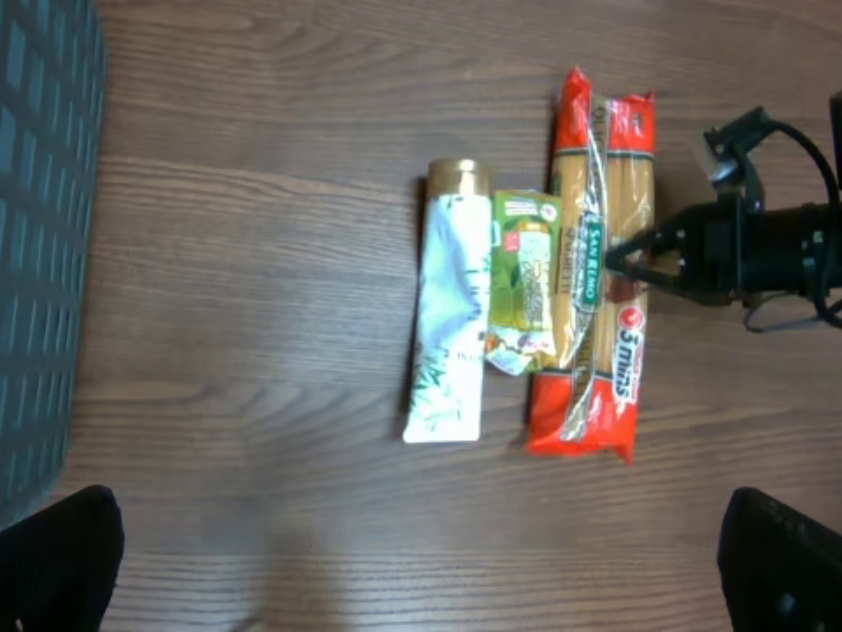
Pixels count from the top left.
1. I'd like the distance from the camera to the green packet seen at (527, 211). In inches, please. Number only.
17.0
2. Which way to the green packet seen at (527, 211) from the tool tip, left or right?
right
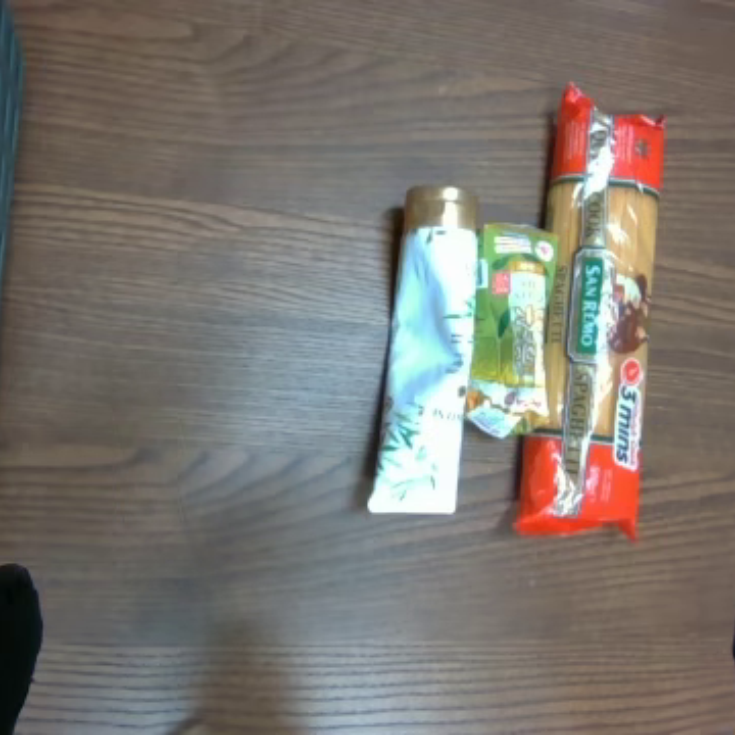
3. I'd like the distance from the camera to the green packet seen at (507, 409). In inches, please. Number only.
16.6
4. Which way to the green packet seen at (507, 409) from the tool tip, left or right?
right
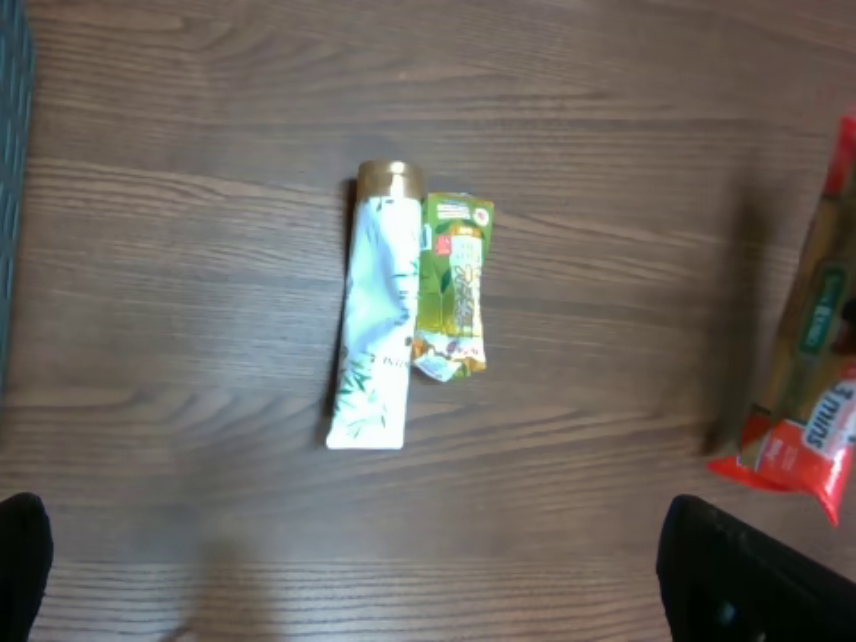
5. I'd like the distance from the camera to the white tube seen at (380, 314). In inches, please. Number only.
16.5
6. Which way to the white tube seen at (380, 314) from the tool tip, left or right?
right
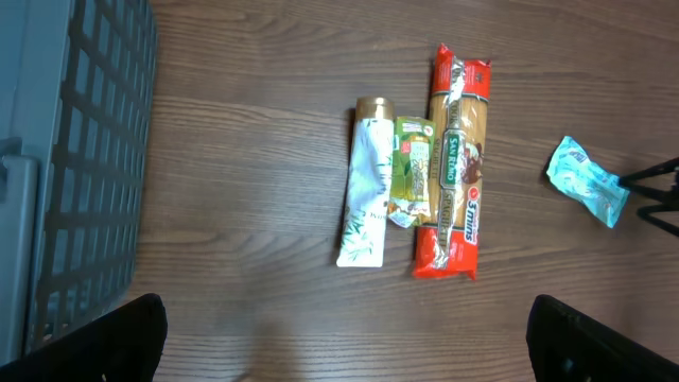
7. I'd like the distance from the camera to the green packet seen at (408, 211). In inches, please. Number only.
16.8
8. Which way to the green packet seen at (408, 211) from the tool tip, left or right?
right
